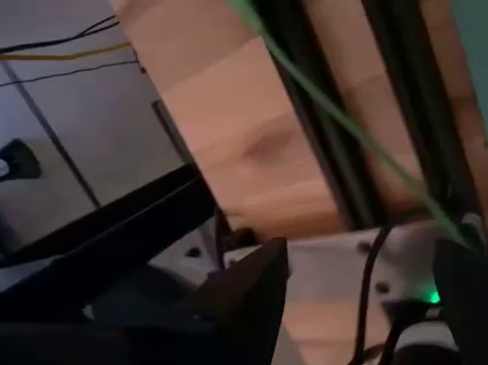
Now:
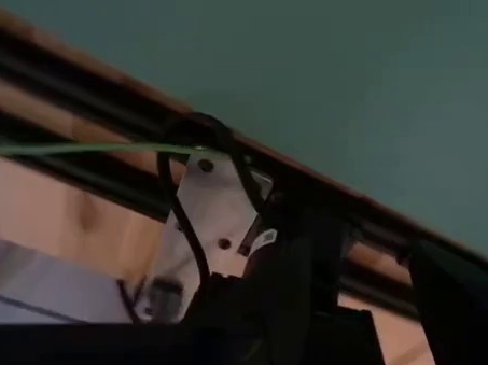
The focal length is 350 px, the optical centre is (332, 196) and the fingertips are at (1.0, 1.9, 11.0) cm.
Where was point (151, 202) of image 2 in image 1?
[354, 190]
